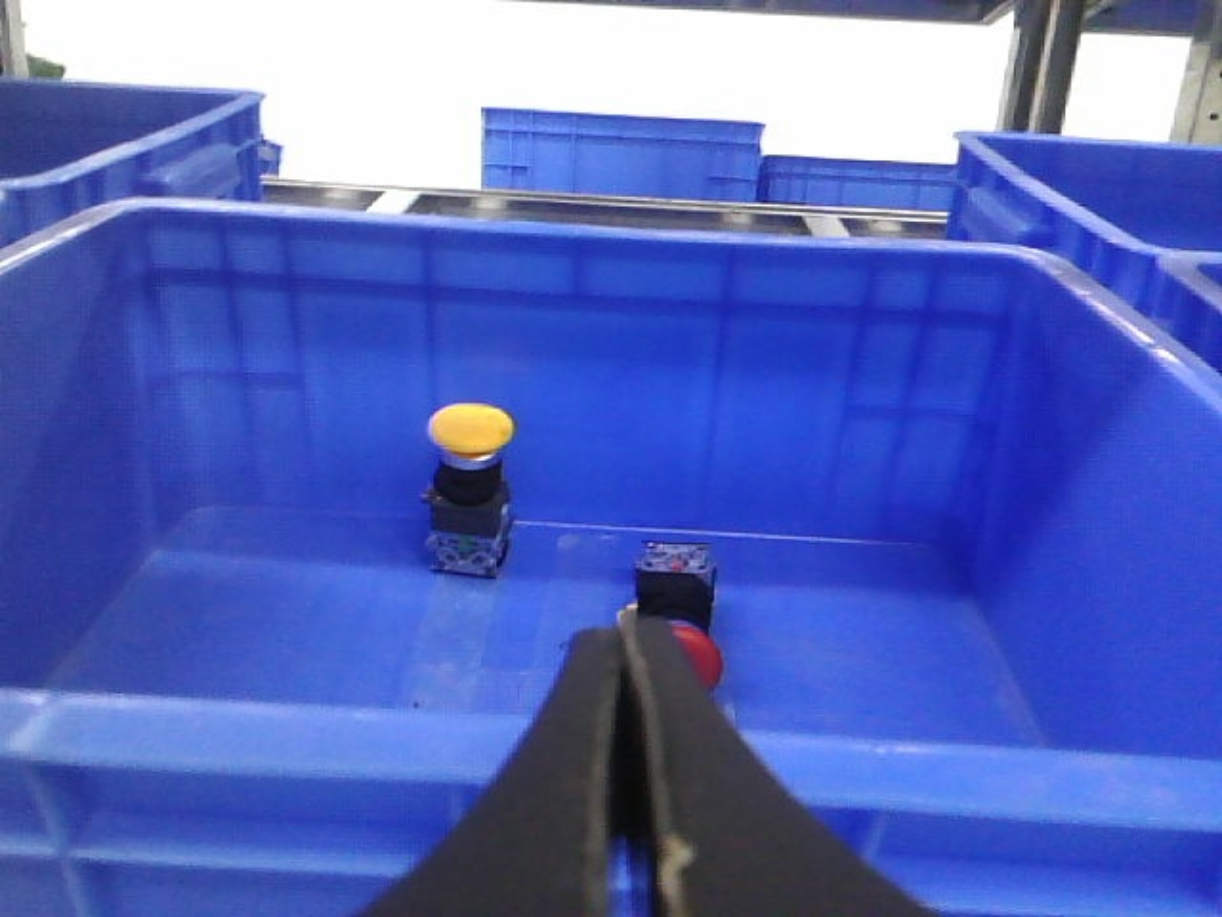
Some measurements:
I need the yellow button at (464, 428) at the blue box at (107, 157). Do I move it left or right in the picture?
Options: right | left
left

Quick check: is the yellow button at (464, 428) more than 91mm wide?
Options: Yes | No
No

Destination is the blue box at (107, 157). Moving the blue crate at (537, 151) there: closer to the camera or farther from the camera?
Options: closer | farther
closer

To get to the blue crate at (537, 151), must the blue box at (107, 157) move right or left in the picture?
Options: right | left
right

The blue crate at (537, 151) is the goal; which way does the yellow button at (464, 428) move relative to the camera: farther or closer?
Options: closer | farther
farther

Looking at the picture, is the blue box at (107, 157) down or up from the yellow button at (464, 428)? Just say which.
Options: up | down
up

